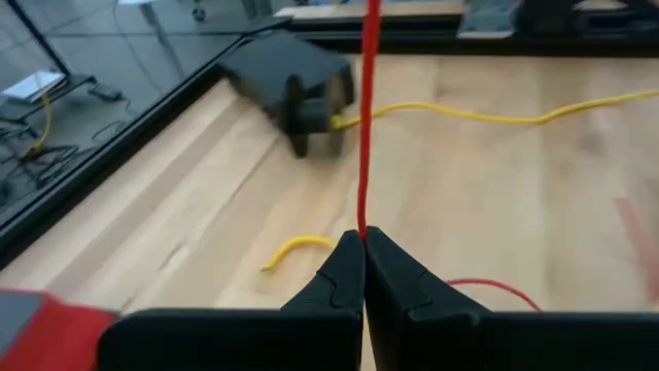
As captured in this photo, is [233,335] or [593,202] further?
[593,202]

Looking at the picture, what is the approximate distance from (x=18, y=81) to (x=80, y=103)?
449mm

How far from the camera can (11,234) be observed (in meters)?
0.252

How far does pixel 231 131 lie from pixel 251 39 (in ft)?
0.606

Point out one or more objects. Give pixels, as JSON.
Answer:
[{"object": "red cord", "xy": [365, 123]}]

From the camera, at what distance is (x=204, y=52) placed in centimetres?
254.6

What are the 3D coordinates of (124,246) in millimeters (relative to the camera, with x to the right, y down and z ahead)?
(-155, 43, 247)

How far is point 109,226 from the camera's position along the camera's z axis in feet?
0.869

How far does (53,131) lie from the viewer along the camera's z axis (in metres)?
2.006

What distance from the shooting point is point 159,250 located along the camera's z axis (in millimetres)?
238

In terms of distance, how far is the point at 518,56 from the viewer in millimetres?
345

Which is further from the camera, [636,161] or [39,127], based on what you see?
[39,127]

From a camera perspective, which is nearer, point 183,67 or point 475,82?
point 475,82

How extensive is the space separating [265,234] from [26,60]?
306.0cm

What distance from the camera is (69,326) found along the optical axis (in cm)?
16.5

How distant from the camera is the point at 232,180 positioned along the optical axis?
0.279 meters

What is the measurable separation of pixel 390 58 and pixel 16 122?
2.552 metres

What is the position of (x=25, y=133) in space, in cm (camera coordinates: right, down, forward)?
(-187.7, -33.8, 201.7)
